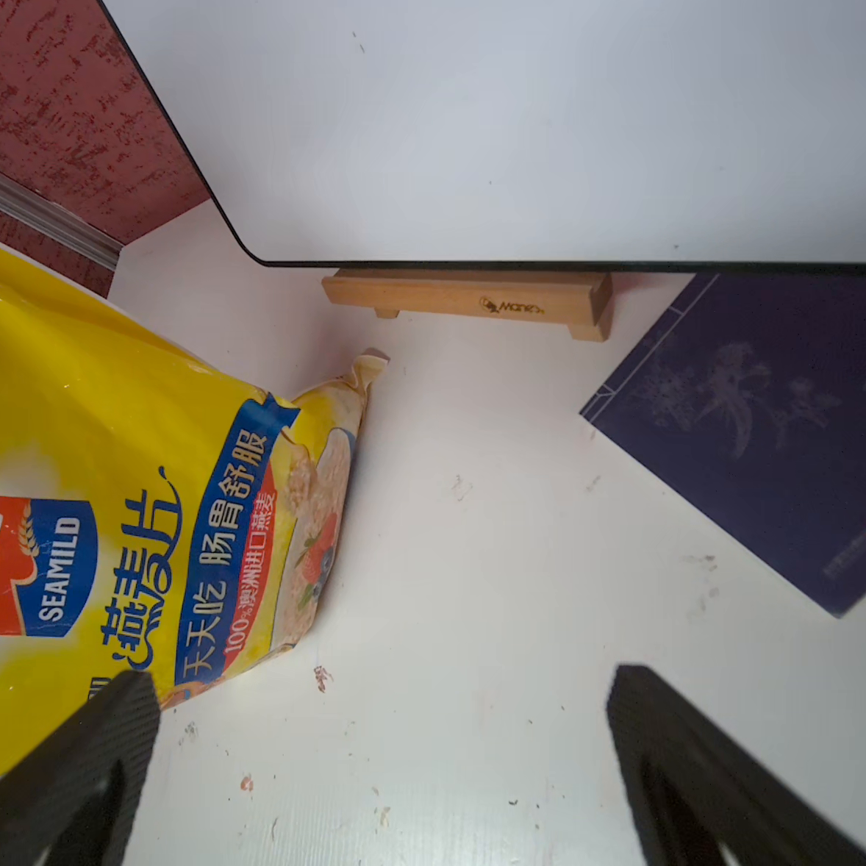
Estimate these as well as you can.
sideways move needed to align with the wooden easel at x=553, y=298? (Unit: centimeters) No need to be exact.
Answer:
right by 9
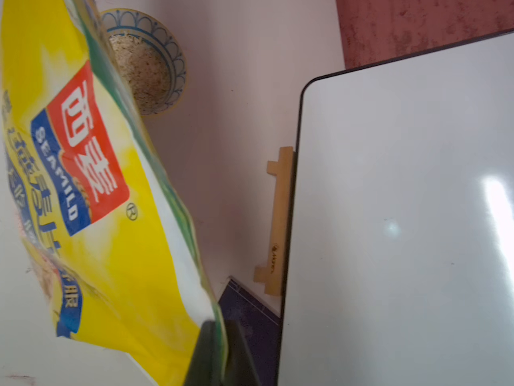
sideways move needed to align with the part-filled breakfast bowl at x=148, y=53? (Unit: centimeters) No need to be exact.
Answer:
left by 9
